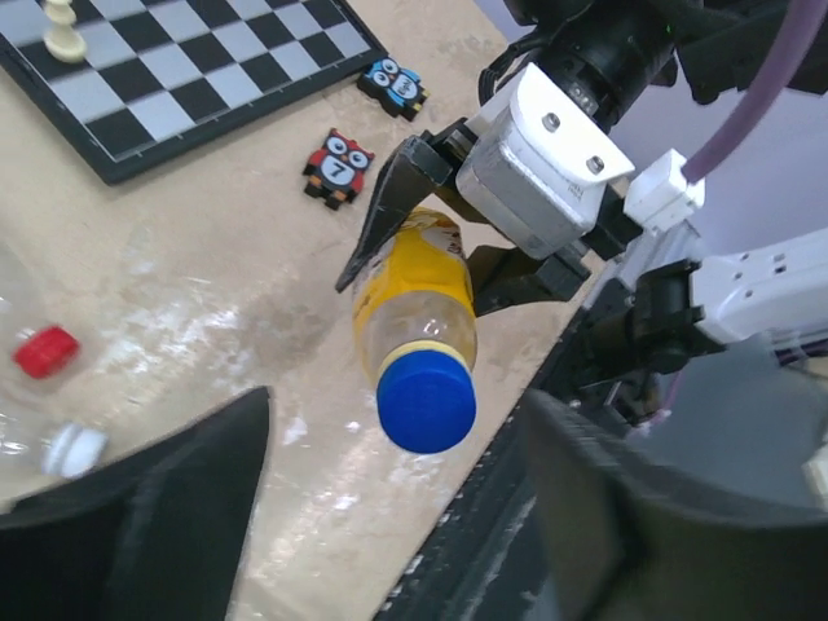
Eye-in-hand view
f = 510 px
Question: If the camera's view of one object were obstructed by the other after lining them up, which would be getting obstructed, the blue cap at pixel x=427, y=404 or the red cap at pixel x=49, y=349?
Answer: the red cap

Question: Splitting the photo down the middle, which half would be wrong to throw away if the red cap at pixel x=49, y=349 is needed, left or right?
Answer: left

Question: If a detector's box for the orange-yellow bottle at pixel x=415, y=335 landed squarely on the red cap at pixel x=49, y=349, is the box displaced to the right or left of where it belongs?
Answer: left

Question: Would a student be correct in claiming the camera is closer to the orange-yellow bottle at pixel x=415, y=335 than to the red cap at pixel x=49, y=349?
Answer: yes

